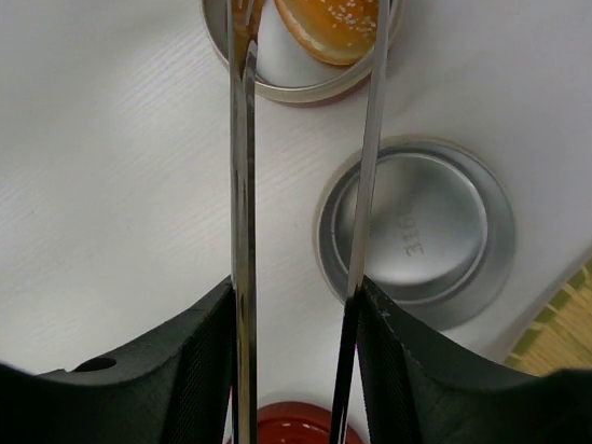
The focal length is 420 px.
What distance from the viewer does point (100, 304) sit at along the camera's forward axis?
1.076 ft

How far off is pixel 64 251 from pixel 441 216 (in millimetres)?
281

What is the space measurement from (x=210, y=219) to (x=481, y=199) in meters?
0.183

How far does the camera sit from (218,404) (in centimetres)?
10.1

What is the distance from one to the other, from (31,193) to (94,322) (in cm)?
11.1

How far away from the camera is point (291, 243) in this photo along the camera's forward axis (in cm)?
29.6

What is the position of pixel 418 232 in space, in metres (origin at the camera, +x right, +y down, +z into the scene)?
(0.080, 0.007, 0.274)

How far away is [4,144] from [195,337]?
32.5 centimetres

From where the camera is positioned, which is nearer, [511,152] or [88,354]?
[511,152]

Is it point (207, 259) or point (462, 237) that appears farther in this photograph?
point (207, 259)

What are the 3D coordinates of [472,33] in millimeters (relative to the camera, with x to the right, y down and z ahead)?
(111, -118, 261)

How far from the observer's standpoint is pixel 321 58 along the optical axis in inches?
9.95

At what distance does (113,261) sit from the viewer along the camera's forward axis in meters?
0.322

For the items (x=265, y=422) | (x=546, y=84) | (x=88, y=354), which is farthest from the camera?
(x=88, y=354)

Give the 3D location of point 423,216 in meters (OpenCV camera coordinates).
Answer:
(0.083, -0.004, 0.273)

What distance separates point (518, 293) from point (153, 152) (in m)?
0.270

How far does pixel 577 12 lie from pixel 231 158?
0.235 metres

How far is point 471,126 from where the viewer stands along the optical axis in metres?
0.268

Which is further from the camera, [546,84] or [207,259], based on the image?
[207,259]

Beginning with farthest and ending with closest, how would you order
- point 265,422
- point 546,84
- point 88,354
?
point 88,354, point 265,422, point 546,84

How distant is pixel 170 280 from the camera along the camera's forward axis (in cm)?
31.6

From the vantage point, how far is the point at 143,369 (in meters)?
0.070

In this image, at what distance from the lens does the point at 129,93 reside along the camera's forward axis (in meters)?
0.305
